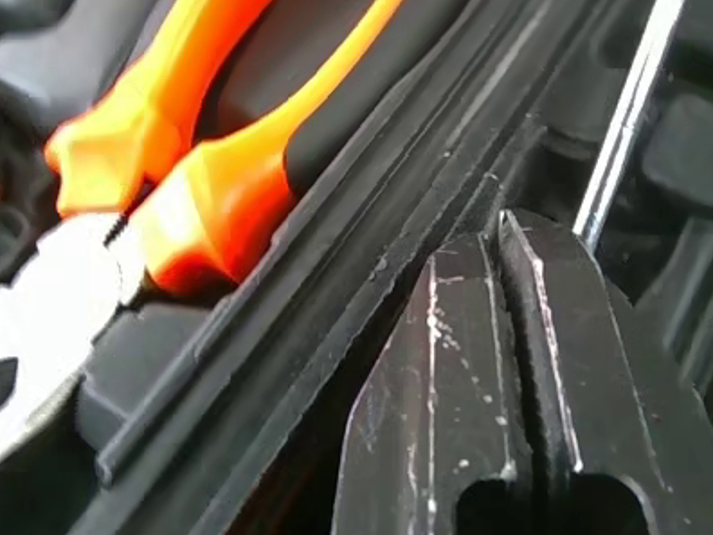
shallower of point <393, 397> and point <274, 65>:
Point <393, 397>
point <602, 85> distance from point <153, 388>:
8 cm
d(point <665, 312>, point <393, 397>):
5 cm
point <99, 26> distance to camera:
14 cm
